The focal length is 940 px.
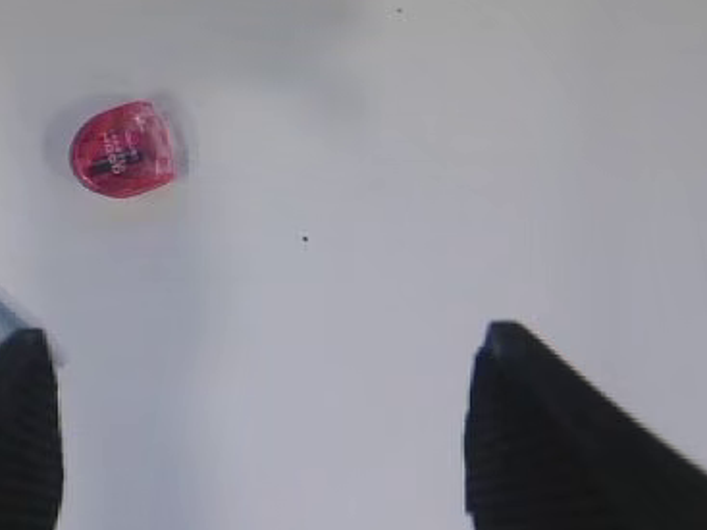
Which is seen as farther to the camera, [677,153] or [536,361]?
[677,153]

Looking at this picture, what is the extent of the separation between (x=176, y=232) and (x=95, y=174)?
4.3 centimetres

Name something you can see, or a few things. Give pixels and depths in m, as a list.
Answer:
- desk (571, 76): 0.407 m

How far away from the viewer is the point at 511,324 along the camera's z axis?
408 millimetres

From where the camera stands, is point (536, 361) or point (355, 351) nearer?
point (536, 361)

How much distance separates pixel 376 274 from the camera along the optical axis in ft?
1.328

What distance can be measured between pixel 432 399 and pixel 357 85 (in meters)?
0.135

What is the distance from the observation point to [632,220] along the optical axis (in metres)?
0.409

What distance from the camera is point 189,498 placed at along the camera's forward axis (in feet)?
1.320

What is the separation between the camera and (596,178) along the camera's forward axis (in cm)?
40.8

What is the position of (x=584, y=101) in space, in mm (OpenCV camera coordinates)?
(98, -70, 408)

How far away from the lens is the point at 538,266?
0.408 metres

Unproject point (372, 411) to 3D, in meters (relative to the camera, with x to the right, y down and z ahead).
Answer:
(0.007, 0.060, 0.406)

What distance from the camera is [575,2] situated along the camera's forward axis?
0.407 metres

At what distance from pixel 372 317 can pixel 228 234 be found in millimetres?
70

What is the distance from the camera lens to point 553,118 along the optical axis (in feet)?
1.336

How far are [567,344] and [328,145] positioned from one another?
0.421 ft
